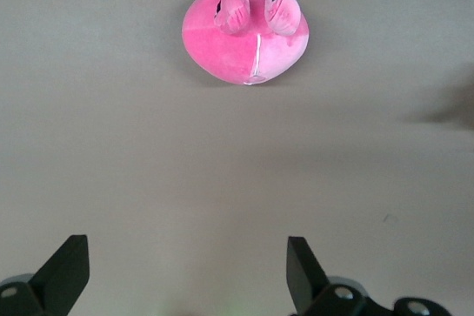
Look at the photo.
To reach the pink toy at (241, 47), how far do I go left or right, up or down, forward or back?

Estimate: 5.4 centimeters right, 14.7 centimeters up and 31.2 centimeters forward.

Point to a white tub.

I can't tell, because I don't see any white tub.

